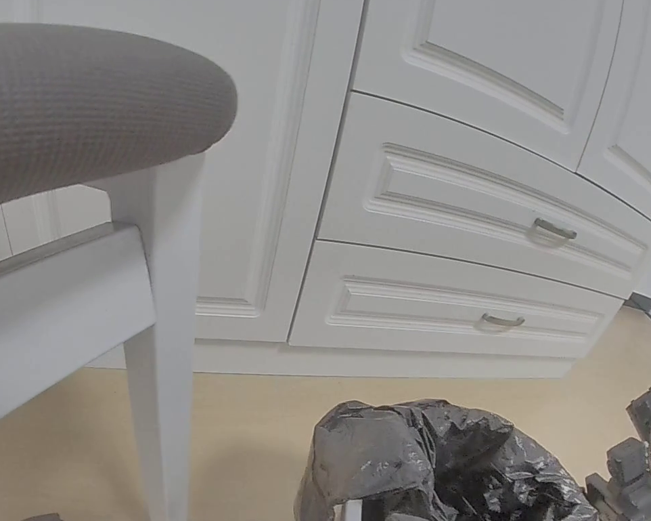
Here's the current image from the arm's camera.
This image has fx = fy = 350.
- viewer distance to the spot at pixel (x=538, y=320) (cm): 69
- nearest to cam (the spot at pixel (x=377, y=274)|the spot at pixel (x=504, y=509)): spot at pixel (x=504, y=509)
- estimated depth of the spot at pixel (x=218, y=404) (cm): 49
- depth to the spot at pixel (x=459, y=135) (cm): 45
